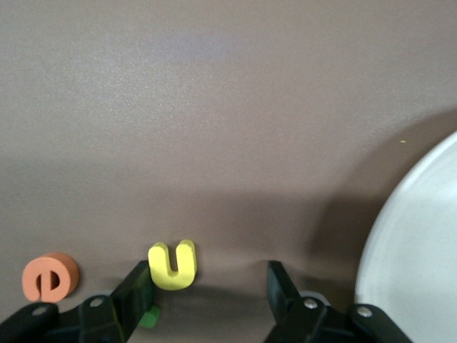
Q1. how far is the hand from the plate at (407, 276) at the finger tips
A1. 10.6 cm

